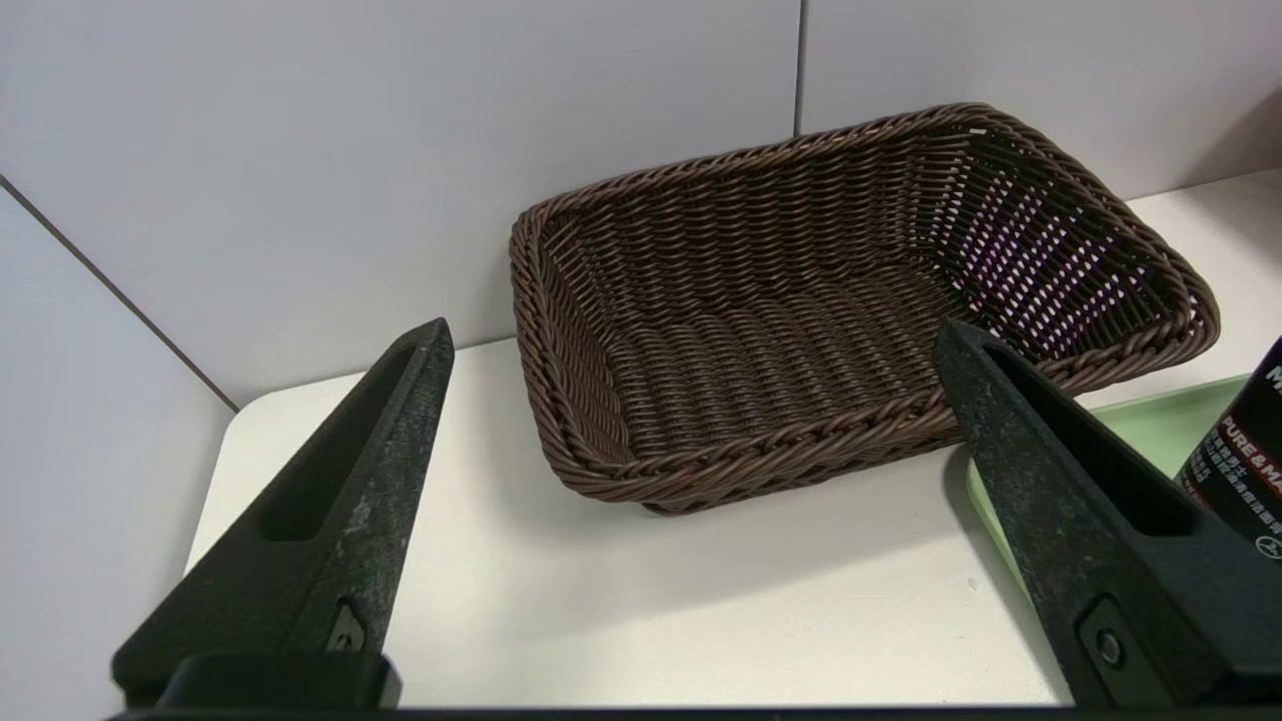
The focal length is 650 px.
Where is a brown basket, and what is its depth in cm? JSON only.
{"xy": [831, 310], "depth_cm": 41.4}
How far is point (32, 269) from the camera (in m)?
0.323
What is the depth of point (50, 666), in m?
0.291
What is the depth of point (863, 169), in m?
0.384
